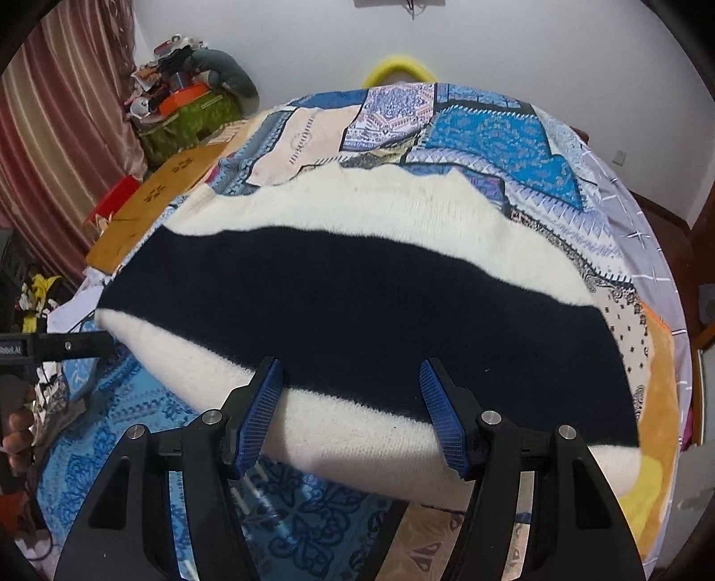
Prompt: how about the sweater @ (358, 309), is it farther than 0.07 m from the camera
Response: Yes.

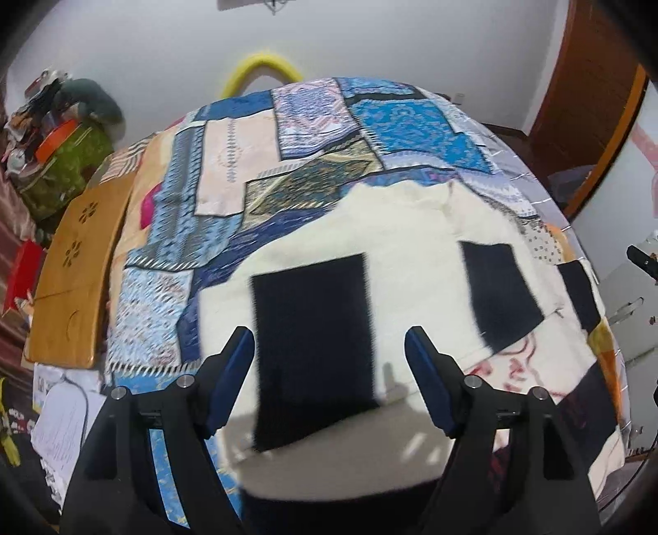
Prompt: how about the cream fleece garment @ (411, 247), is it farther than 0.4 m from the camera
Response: No.

